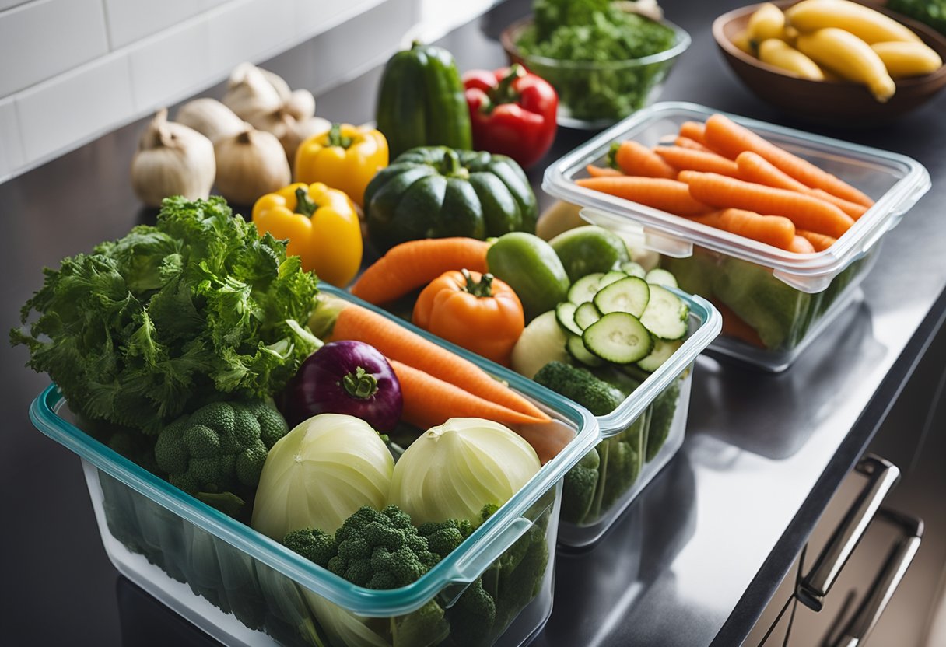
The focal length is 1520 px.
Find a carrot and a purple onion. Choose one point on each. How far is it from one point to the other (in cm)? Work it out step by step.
Carrot: pixel (422, 357), depth ~ 104.8 cm
Purple onion: pixel (345, 386), depth ~ 98.2 cm
Difference across the image ~ 5.0 cm
Depth difference = 104.8 - 98.2 = 6.6 cm
Straight-line distance = sqrt(difference across the image**2 + depth difference**2) = sqrt(5.0**2 + 6.6**2) = 8.3 cm
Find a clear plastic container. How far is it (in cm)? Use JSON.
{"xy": [741, 264], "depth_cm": 118.1}
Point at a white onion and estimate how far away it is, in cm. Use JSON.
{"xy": [462, 469], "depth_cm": 89.8}
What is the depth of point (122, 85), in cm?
147.7
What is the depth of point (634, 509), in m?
1.067
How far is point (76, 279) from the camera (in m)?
0.951
